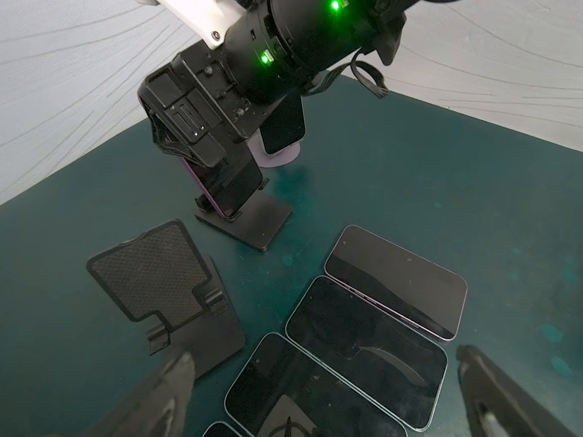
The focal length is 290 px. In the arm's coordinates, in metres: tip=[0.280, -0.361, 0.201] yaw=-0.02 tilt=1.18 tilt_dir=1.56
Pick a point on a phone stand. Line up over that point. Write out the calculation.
Phone stand: pixel (258, 226)
Going straight down, the gripper lands at: (325, 427)
Offset right in the picture: about -0.081 m
Offset up in the picture: about 0.190 m
Picture right, in the arm's axes = (cos(yaw), sin(yaw)) = (cos(-0.02), sin(-0.02)) = (1.000, -0.020)
Picture up, in the arm's axes = (-sin(yaw), cos(yaw)) = (0.020, 1.000)
Move = offset right * picture right + offset up * picture up = -0.081 * (1.000, -0.020) + 0.190 * (0.020, 1.000) = (-0.077, 0.192) m
Goal = tip + move = (0.280, -0.361) + (-0.077, 0.192) = (0.203, -0.169) m
Length of the move = sqrt((-0.077)^2 + 0.192^2) = 0.207 m
Already lined up (within 0.02 m)? 0.207 >= 0.02, so no
